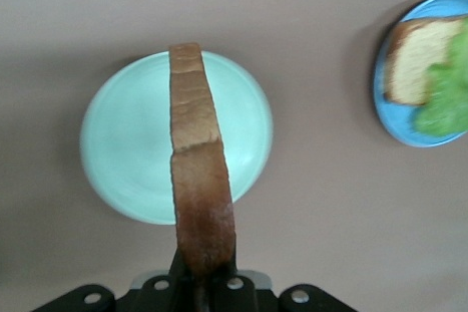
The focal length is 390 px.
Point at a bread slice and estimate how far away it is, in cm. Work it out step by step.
Pixel: (198, 163)
Opposite edges: (171, 163), (224, 158)
Apparent span = sqrt((224 - 171)^2 + (163 - 158)^2) = 53 px
Physical span ≈ 1.7 cm
Depth = focal length * physical span / apparent span = 390 * 1.7 / 53 = 12.5 cm
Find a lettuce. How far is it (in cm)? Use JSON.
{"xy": [461, 82], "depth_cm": 48.6}
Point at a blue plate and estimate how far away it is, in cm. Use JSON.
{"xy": [396, 116], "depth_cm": 50.3}
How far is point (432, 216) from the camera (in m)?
0.593
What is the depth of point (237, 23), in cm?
42.2
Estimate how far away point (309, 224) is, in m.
0.531
